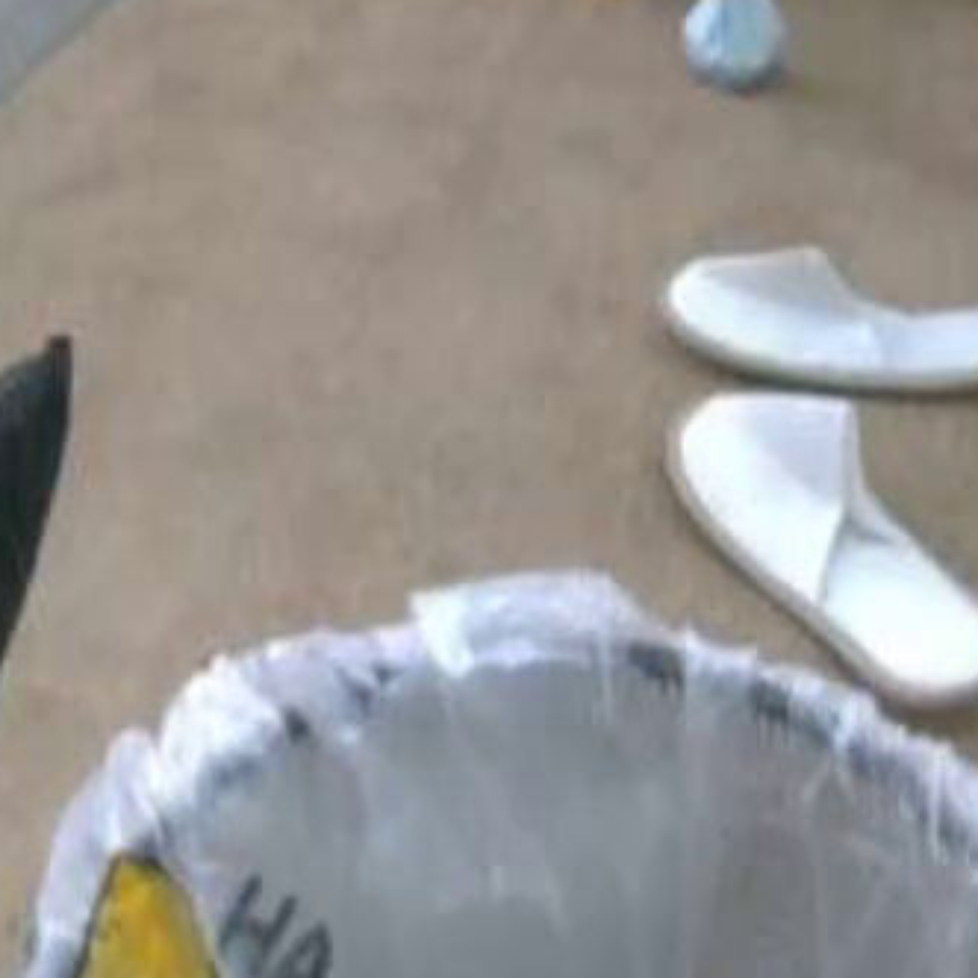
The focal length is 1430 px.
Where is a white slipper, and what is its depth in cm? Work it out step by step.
Pixel: (767, 466)
Edges: (726, 395), (944, 706)
Apparent size = √((944 - 726)² + (706 - 395)²) = 380 px
Physical size ≈ 22.1 cm
Distance from the camera = focal length × physical size / apparent size = 1430 × 22.1 / 380 = 83.2 cm
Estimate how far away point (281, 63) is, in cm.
144.1
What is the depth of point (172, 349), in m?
1.039
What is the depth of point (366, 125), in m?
1.314
